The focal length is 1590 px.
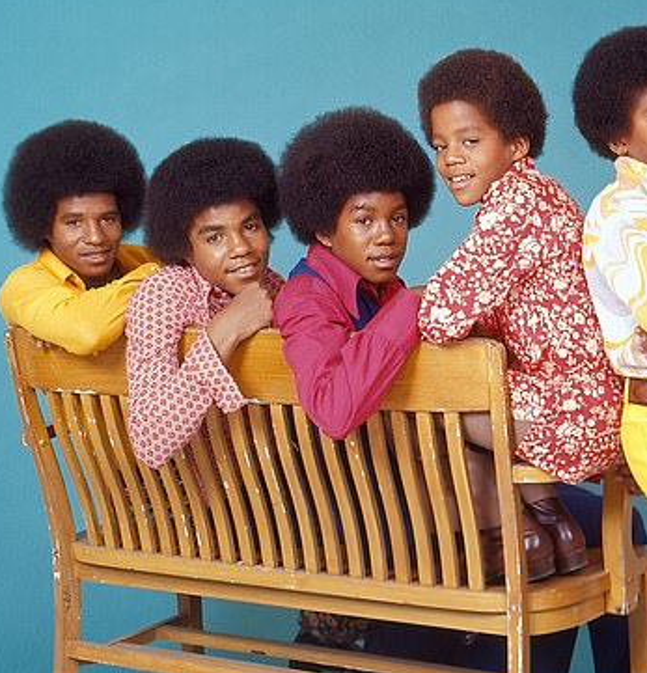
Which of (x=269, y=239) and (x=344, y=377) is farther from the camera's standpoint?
(x=269, y=239)

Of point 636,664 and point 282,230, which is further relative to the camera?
point 282,230

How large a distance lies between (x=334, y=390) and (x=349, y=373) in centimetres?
4

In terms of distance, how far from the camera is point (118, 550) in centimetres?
343

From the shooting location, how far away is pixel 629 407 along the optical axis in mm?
2800

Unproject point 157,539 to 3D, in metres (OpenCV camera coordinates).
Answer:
(-0.36, 0.44, 3.43)

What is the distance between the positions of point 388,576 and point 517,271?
67 centimetres

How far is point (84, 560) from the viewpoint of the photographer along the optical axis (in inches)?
138

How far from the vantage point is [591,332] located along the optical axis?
9.34 feet

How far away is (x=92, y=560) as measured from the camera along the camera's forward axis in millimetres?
3495

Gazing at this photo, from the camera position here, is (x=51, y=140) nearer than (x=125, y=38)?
Yes

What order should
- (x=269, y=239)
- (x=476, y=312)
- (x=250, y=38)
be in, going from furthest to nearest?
(x=250, y=38) > (x=269, y=239) > (x=476, y=312)

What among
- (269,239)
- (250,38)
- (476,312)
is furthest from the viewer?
(250,38)

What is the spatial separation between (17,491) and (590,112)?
102 inches

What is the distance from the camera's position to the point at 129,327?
3.19 meters

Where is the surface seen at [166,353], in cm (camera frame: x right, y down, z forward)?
(-31, 3, 314)

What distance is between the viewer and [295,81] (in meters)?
4.86

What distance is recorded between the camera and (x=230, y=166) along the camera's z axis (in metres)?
3.34

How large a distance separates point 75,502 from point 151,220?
5.89 ft

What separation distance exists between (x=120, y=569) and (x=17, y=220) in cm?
86

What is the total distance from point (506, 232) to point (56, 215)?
129 centimetres

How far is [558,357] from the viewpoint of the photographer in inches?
113

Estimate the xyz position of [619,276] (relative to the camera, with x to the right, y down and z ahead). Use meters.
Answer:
(0.51, -0.10, 2.68)
